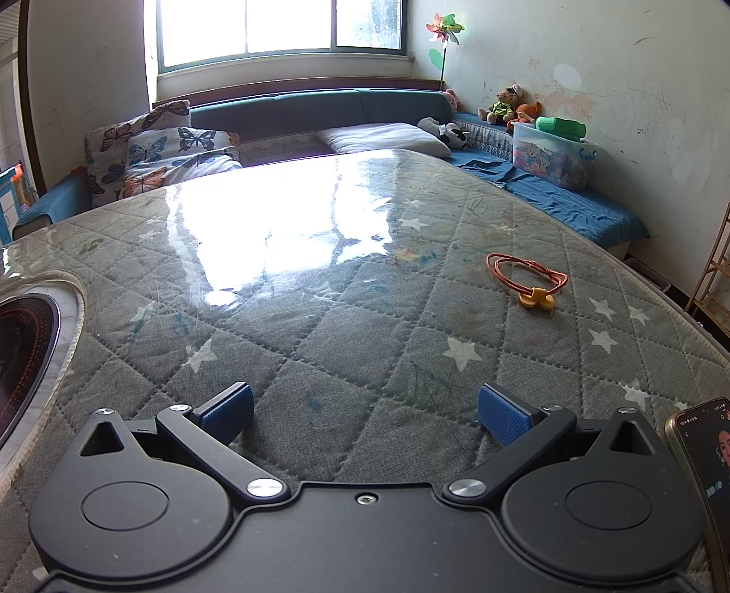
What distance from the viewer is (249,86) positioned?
1.79 m

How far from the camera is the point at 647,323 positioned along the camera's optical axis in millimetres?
202

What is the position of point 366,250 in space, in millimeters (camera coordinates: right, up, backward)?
(1, 33, -248)

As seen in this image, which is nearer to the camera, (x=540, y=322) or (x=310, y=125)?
(x=540, y=322)

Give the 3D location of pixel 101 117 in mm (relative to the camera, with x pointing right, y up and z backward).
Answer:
(-1451, 991, -1305)

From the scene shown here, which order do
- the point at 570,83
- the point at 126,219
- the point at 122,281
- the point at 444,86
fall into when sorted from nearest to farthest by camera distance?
the point at 122,281 < the point at 126,219 < the point at 570,83 < the point at 444,86

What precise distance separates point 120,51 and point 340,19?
195.0 centimetres

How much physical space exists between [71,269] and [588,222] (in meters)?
1.66

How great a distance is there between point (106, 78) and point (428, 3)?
8.665ft

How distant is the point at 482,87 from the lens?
217.1 centimetres

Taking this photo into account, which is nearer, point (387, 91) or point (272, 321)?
point (272, 321)

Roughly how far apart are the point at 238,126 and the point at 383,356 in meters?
1.89

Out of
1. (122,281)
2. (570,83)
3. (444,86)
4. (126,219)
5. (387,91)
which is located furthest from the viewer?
(444,86)

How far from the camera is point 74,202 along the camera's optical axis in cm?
113.7

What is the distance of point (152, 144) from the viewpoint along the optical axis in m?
1.32

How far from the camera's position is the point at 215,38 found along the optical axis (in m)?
1.95

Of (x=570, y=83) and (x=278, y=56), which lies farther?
(x=278, y=56)

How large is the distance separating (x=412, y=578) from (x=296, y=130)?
2078mm

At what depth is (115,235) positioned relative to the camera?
0.32m

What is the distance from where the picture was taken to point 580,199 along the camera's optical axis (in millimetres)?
1519

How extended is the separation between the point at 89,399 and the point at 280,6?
10.276 ft

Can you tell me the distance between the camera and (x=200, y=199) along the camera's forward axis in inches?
14.59

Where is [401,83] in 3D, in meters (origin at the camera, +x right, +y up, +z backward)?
(0.283, 1.678, -2.347)
